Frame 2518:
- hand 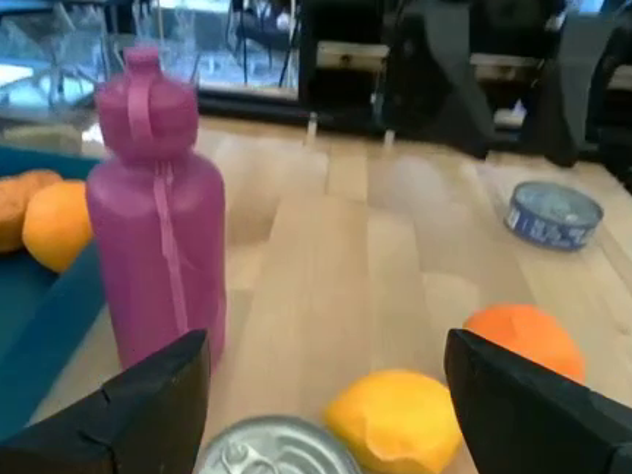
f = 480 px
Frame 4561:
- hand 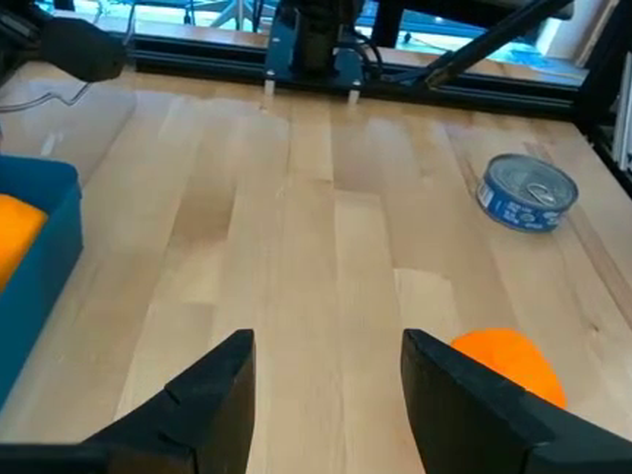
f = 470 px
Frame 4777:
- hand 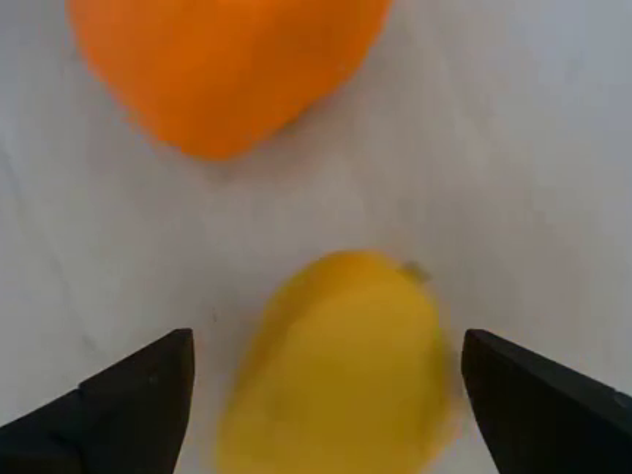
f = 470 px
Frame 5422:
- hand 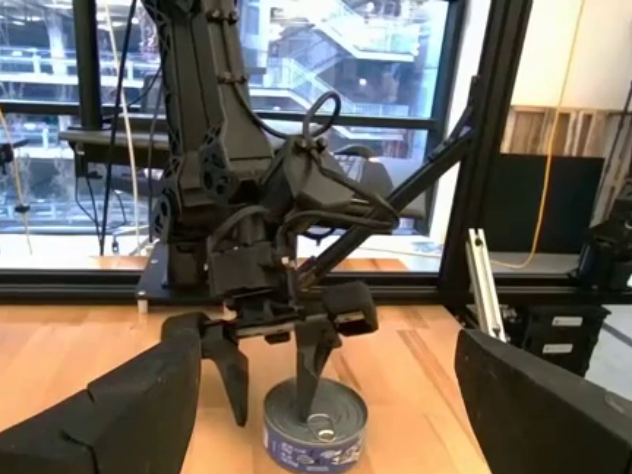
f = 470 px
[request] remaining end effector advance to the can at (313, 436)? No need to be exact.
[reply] 21 centimeters
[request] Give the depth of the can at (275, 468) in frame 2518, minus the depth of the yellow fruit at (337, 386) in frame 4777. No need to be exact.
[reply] 13 centimeters
